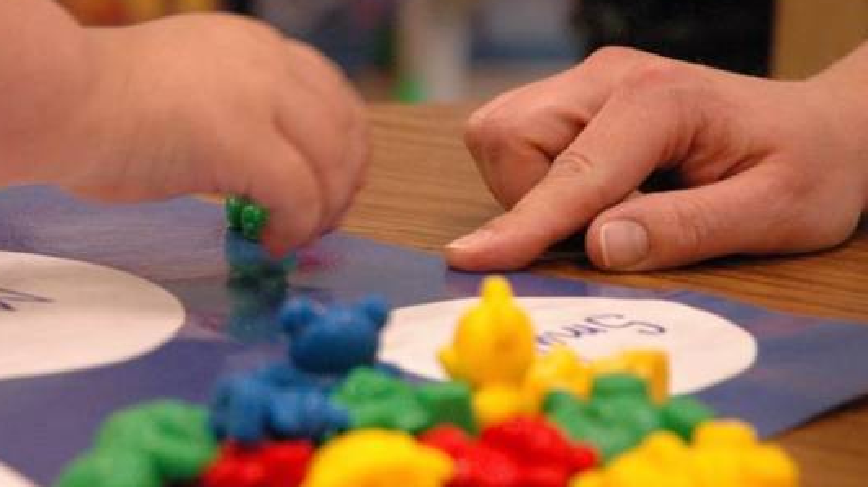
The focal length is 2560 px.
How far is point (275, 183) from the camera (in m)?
0.757
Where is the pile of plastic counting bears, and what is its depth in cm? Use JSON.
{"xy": [438, 443], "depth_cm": 57.9}
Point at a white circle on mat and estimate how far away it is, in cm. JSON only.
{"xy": [589, 334], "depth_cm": 73.3}
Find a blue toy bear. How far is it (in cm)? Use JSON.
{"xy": [301, 376], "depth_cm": 61.8}
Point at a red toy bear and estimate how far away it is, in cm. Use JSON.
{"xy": [505, 471], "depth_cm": 56.7}
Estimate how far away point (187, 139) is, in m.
0.747
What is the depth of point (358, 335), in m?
0.623
